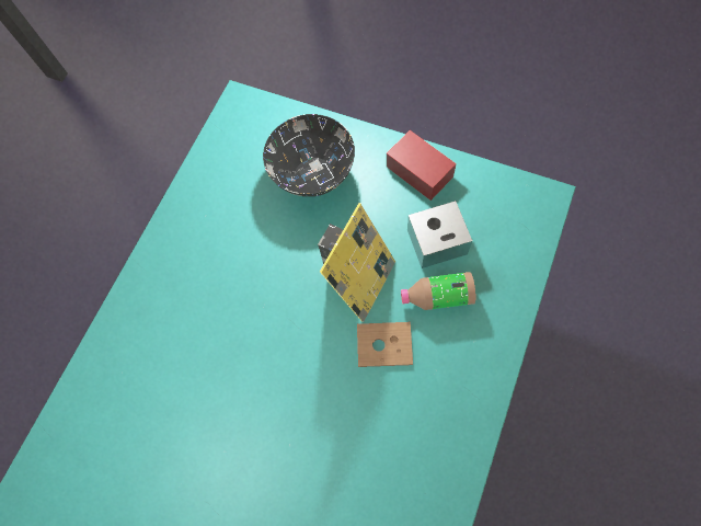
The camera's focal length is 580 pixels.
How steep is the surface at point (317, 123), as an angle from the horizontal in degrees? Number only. 69
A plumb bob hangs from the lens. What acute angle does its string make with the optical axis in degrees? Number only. 21
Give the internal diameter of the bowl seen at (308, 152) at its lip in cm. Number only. 20.0
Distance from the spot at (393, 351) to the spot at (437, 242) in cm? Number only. 24.1
